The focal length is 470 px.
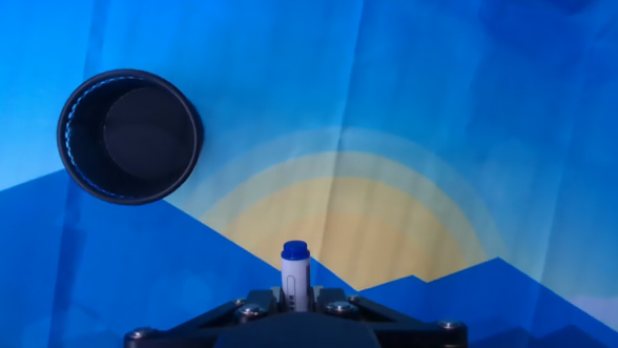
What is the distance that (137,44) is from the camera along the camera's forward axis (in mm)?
393

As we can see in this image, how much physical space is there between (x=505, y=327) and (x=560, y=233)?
0.11 meters

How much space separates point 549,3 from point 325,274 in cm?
33.0

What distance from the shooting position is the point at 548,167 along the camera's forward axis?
1.543 feet

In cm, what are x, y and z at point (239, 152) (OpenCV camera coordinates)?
(-6.2, -1.9, 41.8)

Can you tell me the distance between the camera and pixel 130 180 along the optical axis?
1.260 ft

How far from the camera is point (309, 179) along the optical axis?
431mm

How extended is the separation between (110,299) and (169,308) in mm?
50

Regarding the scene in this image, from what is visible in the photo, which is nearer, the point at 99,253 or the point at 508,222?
the point at 99,253

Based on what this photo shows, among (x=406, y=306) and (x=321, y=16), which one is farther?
(x=406, y=306)

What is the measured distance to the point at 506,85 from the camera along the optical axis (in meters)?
0.45

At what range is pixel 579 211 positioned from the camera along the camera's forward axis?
0.48 metres

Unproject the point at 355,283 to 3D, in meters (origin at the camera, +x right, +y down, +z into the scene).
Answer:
(0.044, 0.103, 0.450)

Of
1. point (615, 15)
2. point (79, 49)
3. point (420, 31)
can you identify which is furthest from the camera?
point (615, 15)

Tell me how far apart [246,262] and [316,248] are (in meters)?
0.07

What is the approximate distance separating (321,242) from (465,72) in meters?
0.21

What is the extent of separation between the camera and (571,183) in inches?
18.76

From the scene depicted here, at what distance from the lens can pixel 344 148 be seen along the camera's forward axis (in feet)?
1.42

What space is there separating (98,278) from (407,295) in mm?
281

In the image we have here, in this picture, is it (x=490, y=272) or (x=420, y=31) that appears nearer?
(x=420, y=31)

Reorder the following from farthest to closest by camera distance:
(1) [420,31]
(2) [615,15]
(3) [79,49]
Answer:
(2) [615,15], (1) [420,31], (3) [79,49]

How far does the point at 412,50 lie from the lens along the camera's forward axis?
434mm

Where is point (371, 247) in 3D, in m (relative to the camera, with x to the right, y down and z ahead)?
(0.059, 0.069, 0.448)
